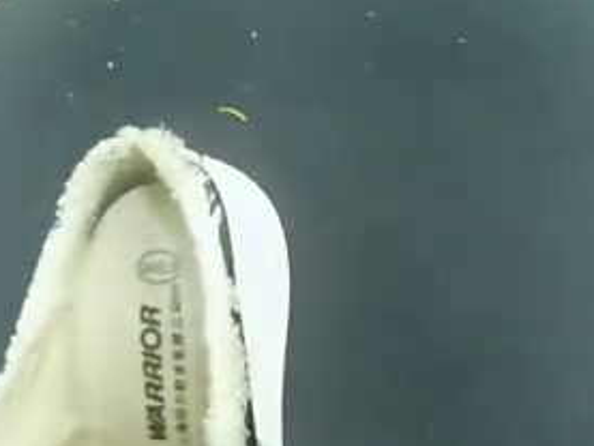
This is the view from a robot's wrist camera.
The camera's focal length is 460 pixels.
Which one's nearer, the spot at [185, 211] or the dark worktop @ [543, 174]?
spot at [185, 211]
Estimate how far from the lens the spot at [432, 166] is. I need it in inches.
6.5
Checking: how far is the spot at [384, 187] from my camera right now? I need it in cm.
16.6
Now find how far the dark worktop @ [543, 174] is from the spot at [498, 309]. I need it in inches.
2.2
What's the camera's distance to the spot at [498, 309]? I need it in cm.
15.2
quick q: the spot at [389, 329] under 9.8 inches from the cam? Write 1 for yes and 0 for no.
1
